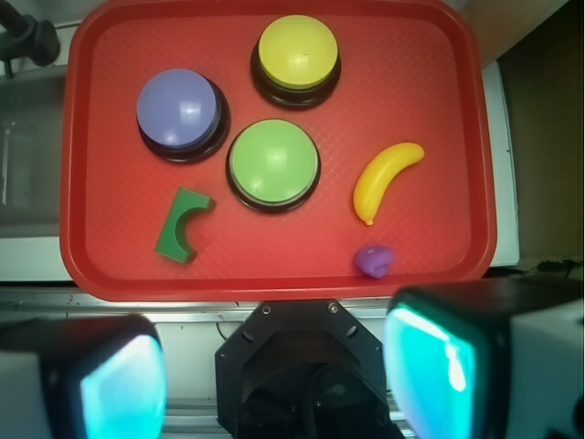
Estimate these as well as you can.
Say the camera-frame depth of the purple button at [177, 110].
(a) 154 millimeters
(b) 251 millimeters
b

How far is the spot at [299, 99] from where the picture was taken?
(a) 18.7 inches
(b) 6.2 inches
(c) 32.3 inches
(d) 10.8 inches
d

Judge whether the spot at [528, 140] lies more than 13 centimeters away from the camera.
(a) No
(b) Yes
b

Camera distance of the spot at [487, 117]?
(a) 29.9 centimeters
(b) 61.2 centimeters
a

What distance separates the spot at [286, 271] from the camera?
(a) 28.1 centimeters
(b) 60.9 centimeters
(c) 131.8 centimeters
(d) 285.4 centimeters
a

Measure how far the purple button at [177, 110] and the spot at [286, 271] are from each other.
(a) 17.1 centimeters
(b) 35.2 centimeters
a

